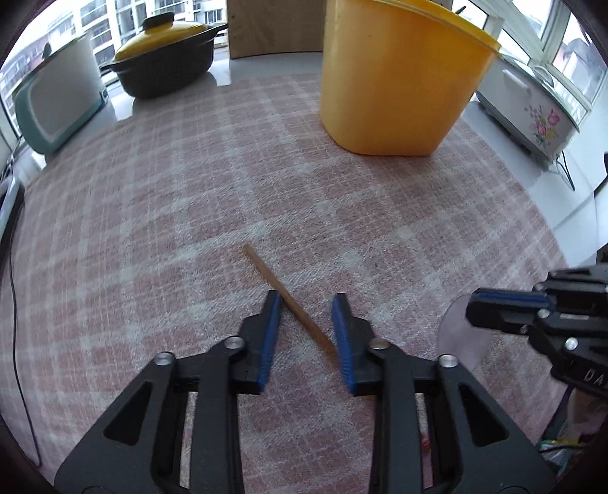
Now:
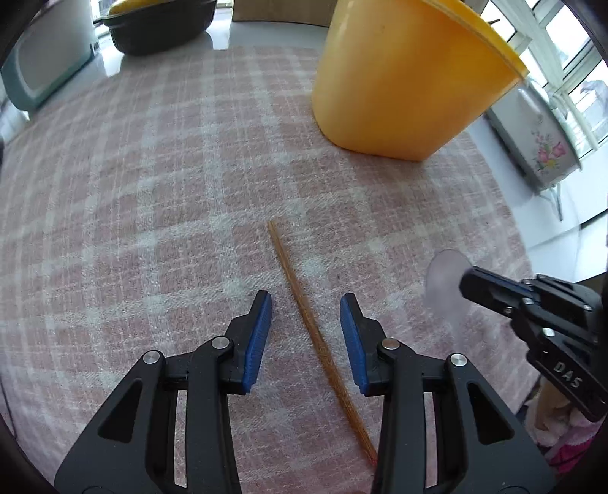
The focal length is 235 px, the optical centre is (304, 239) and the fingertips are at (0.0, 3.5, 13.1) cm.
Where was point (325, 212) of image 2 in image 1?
[353, 209]
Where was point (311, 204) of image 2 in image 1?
[339, 204]
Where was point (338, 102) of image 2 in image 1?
[345, 111]
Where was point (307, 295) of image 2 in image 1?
[350, 284]
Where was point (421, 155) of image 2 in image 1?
[429, 149]
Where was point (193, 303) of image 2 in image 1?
[239, 306]
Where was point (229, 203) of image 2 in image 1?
[264, 212]
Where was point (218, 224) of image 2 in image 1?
[256, 231]
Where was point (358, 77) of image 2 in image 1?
[357, 86]
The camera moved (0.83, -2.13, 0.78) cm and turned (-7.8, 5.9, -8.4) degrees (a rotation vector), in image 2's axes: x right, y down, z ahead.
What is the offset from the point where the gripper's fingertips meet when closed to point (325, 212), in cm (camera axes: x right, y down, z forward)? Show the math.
In image 1: (353, 209)
Lens distortion: small
Without the rotation = (353, 209) rotated by (7.8, -5.9, 8.4) degrees = (335, 182)
Parallax in y = 182 - 212 = -30 px
Pixels from centre = 182 - 239 = -57 px
Depth = (focal length * move down - pixels from centre * move ahead) / parallax = (235 * (-2.13) - (-57) * 0.78) / (-30) = (-500.55 - (-44.46)) / (-30) = -456.09 / (-30) = 15.2 cm
Right of the camera = (x - centre x) * depth / focal length = (325 - 304) * 15.2 / 235 = 1.4 cm
Down from the camera = (y - centre y) * depth / focal length = (212 - 239) * 15.2 / 235 = -1.7 cm
Offset = (right, down, depth) - fingertips = (1.4, -1.7, 15.2) - (0.0, 3.5, 13.1) = (1.4, -5.2, 2.1) cm
Between the fingers? no
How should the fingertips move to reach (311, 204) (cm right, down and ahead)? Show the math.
In image 1: (339, 204)
Lens distortion: small
Without the rotation = (339, 204) rotated by (7.8, -5.9, 8.4) degrees = (322, 175)
Parallax in y = 175 - 204 = -29 px
Pixels from centre = 175 - 239 = -64 px
Depth = (focal length * move down - pixels from centre * move ahead) / parallax = (235 * (-2.13) - (-64) * 0.78) / (-29) = (-500.55 - (-49.92)) / (-29) = -450.63 / (-29) = 15.5 cm
Right of the camera = (x - centre x) * depth / focal length = (311 - 304) * 15.5 / 235 = 0.5 cm
Down from the camera = (y - centre y) * depth / focal length = (204 - 239) * 15.5 / 235 = -2.3 cm
Offset = (right, down, depth) - fingertips = (0.5, -2.3, 15.5) - (0.0, 3.5, 13.1) = (0.5, -5.8, 2.4) cm
Between the fingers? no
